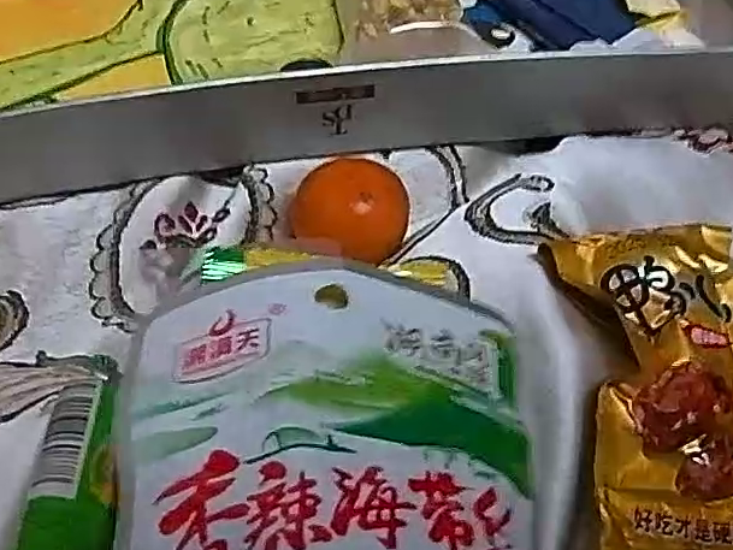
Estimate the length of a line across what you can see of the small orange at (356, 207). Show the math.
Real size ≈ 3.4 cm
Opposite edges: (295, 190), (408, 222)
Size in the image = √((408 - 295)² + (222 - 190)²) = 117 px
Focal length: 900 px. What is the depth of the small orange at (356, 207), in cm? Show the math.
Depth = focal length × real size / size in the image = 900 × 3.4 / 117 = 26.2 cm
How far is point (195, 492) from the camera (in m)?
0.161
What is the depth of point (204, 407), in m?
0.172
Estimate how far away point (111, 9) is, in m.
0.351
